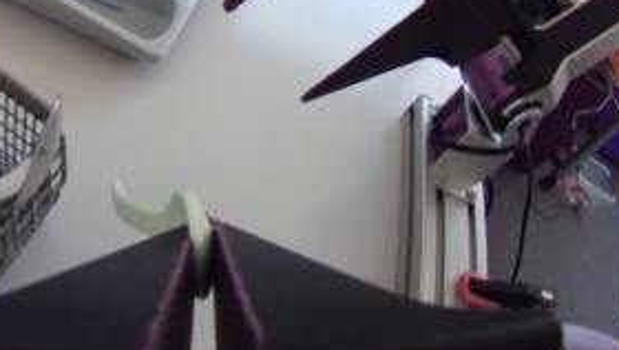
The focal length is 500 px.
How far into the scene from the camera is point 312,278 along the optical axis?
70 millimetres

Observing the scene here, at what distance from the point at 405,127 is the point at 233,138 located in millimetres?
205

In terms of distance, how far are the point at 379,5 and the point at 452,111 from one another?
25.9 centimetres

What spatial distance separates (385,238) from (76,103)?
298 millimetres

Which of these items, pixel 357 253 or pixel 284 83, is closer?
pixel 357 253

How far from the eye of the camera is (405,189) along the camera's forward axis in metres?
0.49

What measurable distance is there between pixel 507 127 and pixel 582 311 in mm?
1618

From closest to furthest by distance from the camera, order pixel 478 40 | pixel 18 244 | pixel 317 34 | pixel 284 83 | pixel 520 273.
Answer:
pixel 478 40, pixel 18 244, pixel 284 83, pixel 317 34, pixel 520 273

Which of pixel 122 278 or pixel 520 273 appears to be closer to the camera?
pixel 122 278

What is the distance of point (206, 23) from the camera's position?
495 millimetres

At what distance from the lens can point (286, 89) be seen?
1.627 ft

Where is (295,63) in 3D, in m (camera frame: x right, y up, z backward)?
(-0.014, 0.118, -0.524)

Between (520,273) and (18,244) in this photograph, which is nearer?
(18,244)

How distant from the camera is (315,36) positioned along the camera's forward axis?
22.27 inches

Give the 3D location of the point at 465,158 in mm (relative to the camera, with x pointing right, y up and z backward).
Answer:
(147, 12, -456)

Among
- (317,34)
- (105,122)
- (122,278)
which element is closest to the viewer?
(122,278)

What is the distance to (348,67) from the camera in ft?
0.65

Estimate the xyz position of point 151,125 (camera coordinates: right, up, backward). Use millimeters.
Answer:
(-131, 40, -400)

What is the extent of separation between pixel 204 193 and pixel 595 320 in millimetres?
1869

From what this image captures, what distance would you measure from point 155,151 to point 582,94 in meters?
1.60

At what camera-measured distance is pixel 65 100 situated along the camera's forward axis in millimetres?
370

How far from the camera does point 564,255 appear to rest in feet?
5.82

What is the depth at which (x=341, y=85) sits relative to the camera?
0.20 m
